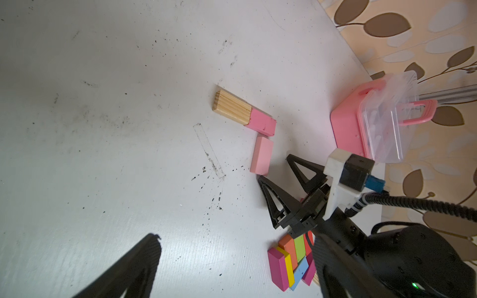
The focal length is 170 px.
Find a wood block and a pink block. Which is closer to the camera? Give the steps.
Wood block: at (231, 107), depth ≈ 24.8 cm
Pink block: at (262, 123), depth ≈ 28.3 cm
Depths: 24.8 < 28.3
Closer: wood block
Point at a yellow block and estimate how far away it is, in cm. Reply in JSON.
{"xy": [285, 253], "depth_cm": 30.2}
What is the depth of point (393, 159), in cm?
37.6
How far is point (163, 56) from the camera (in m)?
0.210
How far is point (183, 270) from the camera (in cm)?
22.1
